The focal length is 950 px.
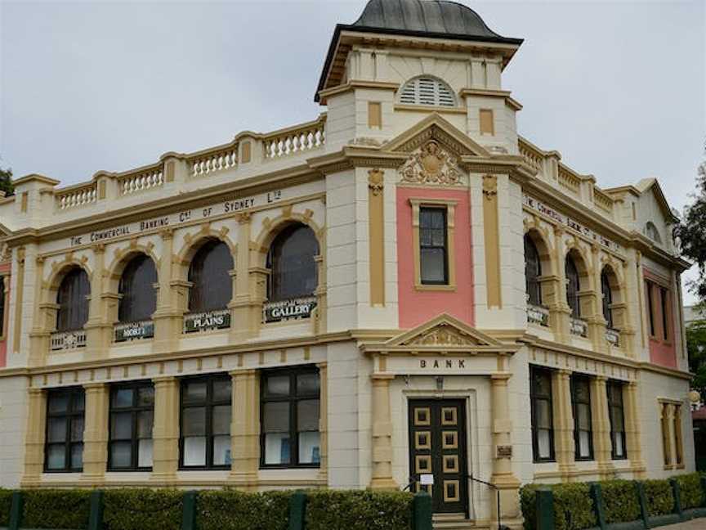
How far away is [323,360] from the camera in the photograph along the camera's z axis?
22.6 metres

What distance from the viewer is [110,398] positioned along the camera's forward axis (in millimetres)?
27250

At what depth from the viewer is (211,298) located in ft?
85.8

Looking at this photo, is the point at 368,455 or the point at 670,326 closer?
the point at 368,455

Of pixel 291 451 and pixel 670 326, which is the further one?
pixel 670 326

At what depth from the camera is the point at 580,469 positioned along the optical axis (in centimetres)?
2603

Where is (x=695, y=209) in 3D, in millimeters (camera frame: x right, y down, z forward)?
(11914, -1917, 32875)

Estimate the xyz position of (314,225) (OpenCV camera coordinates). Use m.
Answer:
(-0.97, -0.99, 23.61)

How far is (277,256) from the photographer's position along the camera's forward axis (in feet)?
81.6

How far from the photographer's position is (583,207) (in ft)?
92.1

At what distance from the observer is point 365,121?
75.3ft

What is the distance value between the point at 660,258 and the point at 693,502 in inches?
363

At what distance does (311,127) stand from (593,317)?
34.3ft

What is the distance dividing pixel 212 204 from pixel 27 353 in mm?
8153

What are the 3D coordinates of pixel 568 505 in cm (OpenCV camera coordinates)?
(482, 538, 2116)

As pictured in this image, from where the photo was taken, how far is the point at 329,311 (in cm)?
2245

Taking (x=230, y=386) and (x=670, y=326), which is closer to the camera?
(x=230, y=386)

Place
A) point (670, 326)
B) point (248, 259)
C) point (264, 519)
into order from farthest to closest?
point (670, 326) > point (248, 259) > point (264, 519)

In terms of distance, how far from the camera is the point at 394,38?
23.7 m

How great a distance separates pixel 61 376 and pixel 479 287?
518 inches

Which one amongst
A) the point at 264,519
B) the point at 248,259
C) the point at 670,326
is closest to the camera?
the point at 264,519

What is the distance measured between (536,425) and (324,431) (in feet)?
19.9

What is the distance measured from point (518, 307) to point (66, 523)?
1255cm
